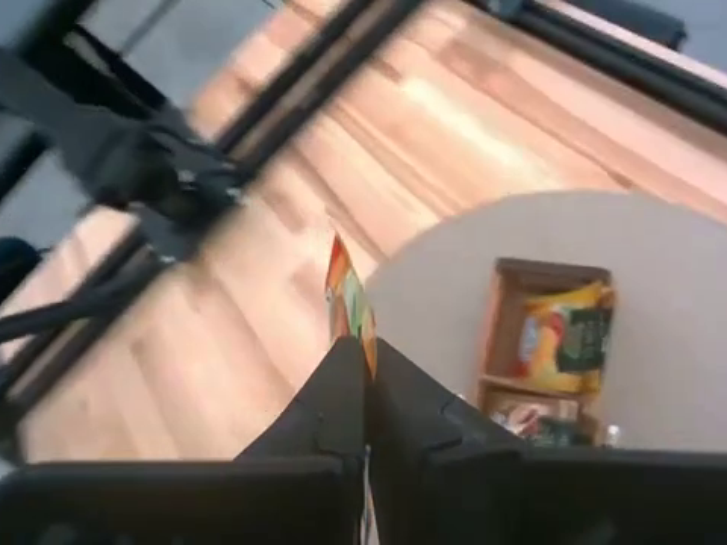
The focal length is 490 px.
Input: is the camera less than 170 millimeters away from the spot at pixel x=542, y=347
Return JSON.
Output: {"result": false}
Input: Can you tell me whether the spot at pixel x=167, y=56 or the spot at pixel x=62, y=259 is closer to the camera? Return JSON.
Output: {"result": "spot at pixel x=62, y=259"}
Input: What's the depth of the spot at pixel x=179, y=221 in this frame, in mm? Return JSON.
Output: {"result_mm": 534}
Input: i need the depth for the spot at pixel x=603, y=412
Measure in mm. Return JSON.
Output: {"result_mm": 358}
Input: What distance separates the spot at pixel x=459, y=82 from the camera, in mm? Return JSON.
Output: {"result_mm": 490}
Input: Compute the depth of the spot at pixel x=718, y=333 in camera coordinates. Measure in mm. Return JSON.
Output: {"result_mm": 350}
